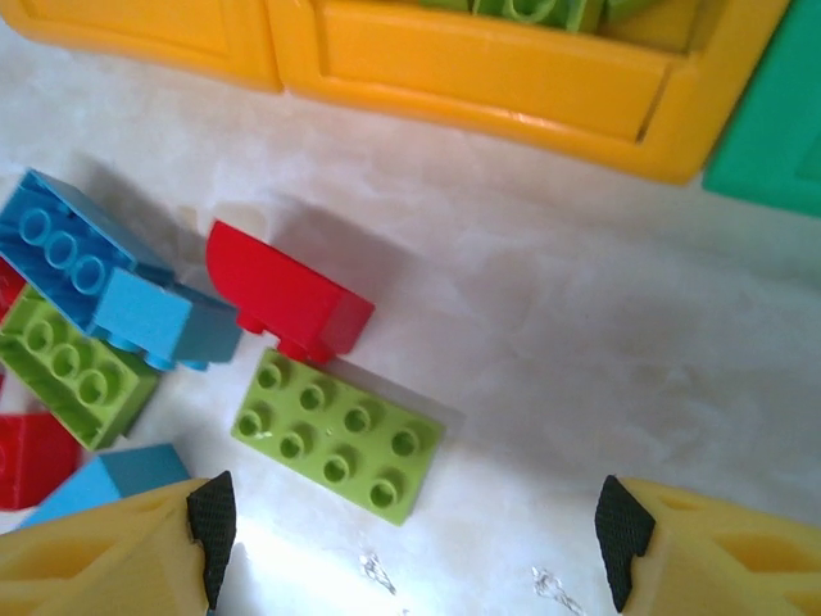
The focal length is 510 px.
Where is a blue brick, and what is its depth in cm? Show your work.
Location: (67, 247)
Edges: (39, 291), (108, 216)
Span in pixels = √((108 - 39)² + (291 - 216)²) = 102 px
Actual span ≈ 3.5 cm
Distance = focal length · actual span / span in pixels = 510 · 3.5 / 102 = 17.5 cm
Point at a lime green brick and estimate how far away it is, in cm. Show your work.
Location: (343, 436)
Edges: (245, 398), (423, 475)
Span in pixels = √((423 - 245)² + (475 - 398)²) = 194 px
Actual span ≈ 6.3 cm
Distance = focal length · actual span / span in pixels = 510 · 6.3 / 194 = 16.6 cm
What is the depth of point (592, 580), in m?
0.142
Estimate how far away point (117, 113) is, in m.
0.206
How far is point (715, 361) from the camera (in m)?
0.142
